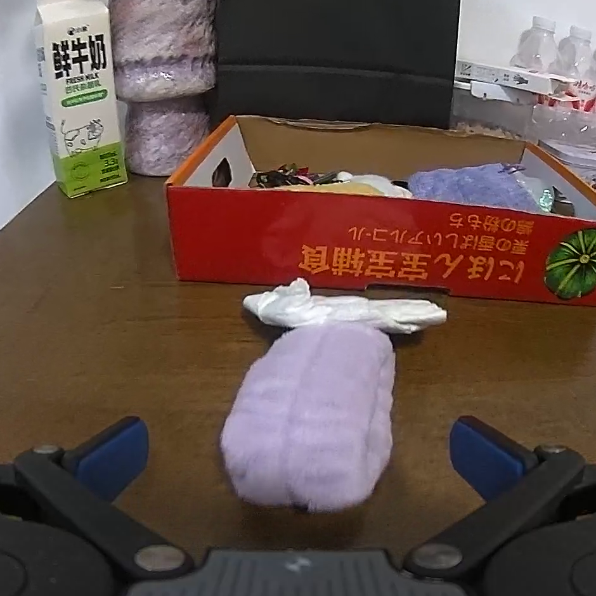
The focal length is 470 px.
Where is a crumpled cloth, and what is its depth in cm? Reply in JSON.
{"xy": [342, 311], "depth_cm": 23.9}
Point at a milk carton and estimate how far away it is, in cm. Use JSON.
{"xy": [78, 94], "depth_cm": 41.5}
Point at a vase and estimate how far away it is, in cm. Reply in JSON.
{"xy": [164, 72], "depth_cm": 43.7}
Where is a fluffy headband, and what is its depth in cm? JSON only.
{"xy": [313, 424], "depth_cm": 15.7}
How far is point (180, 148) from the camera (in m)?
0.502
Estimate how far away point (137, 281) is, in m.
0.327
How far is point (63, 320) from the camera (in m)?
0.285
